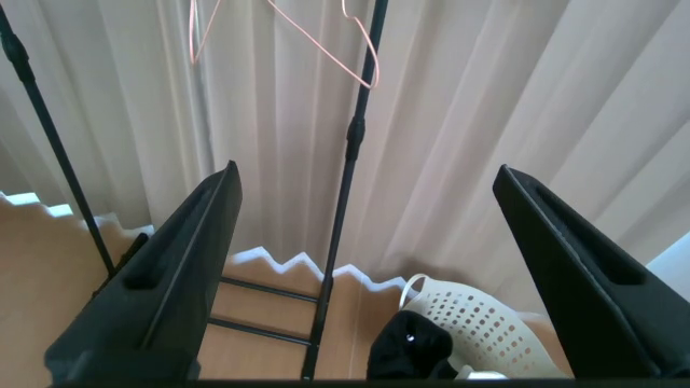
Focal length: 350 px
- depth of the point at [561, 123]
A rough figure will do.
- 81 cm
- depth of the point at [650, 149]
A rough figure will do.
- 83 cm
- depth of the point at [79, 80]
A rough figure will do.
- 95 cm
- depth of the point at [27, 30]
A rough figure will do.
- 88 cm
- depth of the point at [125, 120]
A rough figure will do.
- 103 cm
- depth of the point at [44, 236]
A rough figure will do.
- 131 cm
